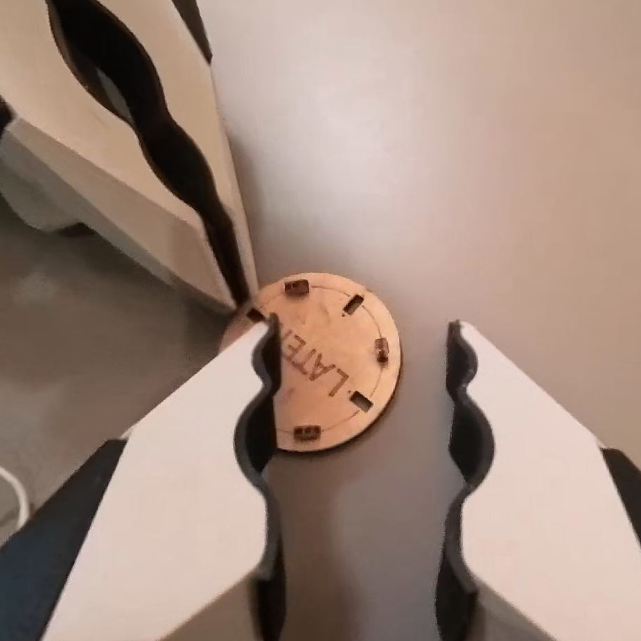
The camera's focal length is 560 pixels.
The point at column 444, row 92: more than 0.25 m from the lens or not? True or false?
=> False
